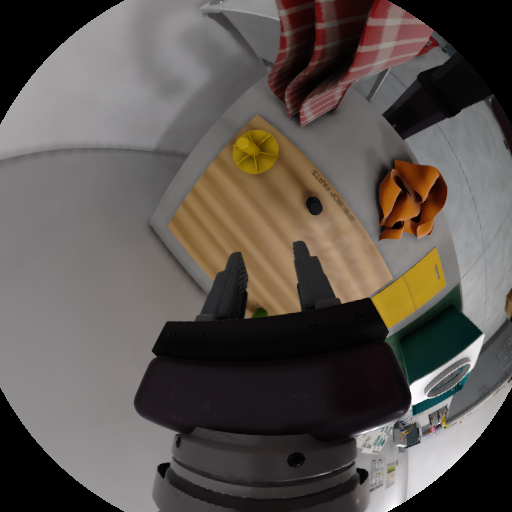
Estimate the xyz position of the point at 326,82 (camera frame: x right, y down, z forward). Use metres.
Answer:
(0.082, -0.202, 0.116)

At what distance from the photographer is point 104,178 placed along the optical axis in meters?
0.411

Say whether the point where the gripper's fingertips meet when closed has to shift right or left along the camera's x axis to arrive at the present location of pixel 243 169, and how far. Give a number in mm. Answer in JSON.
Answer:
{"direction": "left", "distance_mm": 38}

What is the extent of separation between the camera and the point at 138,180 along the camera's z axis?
550 millimetres

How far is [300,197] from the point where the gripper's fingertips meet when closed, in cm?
22.5

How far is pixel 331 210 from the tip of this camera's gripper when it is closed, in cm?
23.4

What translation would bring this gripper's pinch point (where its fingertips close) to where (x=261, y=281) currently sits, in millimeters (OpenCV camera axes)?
(2, 58, 267)

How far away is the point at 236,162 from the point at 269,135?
0.092 metres

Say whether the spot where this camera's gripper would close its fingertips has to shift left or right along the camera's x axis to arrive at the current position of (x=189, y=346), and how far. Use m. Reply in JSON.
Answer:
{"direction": "left", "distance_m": 0.038}

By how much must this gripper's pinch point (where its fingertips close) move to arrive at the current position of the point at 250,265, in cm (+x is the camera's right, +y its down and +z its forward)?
(-2.5, 1.9, 26.0)

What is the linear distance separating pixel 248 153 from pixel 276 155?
57 millimetres

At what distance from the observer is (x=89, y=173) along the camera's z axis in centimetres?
36.0

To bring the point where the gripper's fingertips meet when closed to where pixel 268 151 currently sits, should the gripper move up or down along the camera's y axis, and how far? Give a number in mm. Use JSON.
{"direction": "up", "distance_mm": 215}

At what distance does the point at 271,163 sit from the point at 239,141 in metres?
0.087

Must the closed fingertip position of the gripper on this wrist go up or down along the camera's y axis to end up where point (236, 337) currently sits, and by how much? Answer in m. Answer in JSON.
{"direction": "down", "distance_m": 0.027}

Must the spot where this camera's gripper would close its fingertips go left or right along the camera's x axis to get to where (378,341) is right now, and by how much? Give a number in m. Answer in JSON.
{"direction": "right", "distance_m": 0.029}

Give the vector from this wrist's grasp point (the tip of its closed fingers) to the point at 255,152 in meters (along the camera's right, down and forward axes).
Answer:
(-0.013, -0.205, 0.142)

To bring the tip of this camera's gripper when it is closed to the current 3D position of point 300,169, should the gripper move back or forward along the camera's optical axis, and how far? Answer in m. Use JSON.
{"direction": "forward", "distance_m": 0.153}

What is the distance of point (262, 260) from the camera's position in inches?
15.73

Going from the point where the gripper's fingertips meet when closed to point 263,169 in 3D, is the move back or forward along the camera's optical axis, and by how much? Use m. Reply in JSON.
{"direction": "forward", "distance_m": 0.170}
